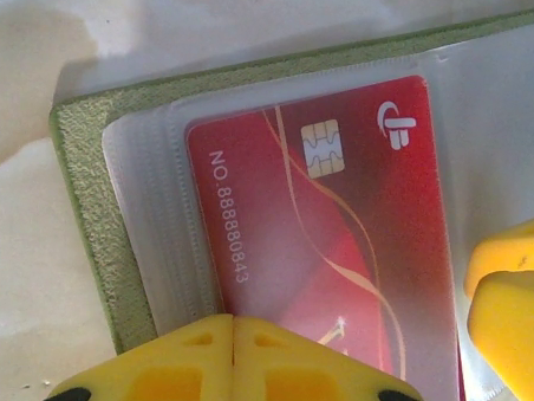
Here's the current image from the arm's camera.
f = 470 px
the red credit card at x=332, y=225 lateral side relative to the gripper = Right.
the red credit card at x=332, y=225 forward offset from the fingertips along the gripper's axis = 1.3 cm.
